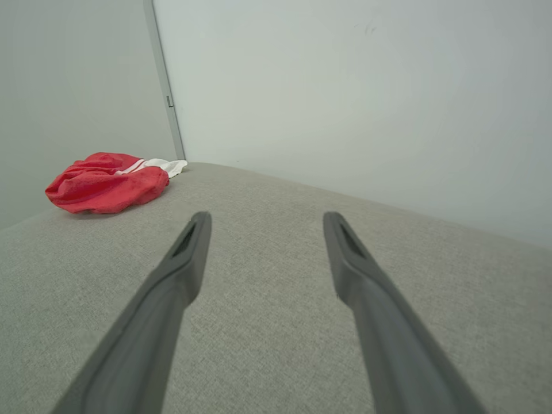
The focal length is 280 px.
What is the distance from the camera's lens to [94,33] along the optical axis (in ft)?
2.346

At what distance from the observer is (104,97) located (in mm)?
776

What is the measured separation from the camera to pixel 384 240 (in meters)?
0.341

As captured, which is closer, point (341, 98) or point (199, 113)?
point (341, 98)

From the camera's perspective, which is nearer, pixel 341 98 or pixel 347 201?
pixel 347 201

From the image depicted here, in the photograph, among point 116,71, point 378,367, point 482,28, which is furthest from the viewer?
point 116,71

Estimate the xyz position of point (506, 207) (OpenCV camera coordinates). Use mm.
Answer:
(395, 0, 484)

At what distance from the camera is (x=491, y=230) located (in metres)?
0.510

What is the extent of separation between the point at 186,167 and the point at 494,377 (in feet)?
1.968

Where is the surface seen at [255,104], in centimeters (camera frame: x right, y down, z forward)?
(-5.6, -27.2, 73.7)

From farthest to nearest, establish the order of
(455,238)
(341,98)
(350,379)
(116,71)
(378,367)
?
(116,71) > (341,98) > (455,238) > (350,379) > (378,367)

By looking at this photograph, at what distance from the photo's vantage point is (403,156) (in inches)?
21.94

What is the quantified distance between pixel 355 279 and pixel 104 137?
931 millimetres

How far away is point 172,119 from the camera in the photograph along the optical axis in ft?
3.157

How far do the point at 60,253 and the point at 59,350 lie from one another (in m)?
0.160

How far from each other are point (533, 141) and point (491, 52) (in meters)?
0.150

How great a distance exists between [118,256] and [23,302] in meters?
0.103

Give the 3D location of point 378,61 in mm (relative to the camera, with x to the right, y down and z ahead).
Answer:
(190, -271, 521)

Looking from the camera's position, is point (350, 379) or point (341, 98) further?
point (341, 98)

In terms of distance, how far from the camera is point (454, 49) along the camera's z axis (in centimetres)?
44.5

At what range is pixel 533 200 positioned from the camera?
0.457 meters

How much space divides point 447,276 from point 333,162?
1.369ft

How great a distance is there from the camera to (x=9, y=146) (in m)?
0.634
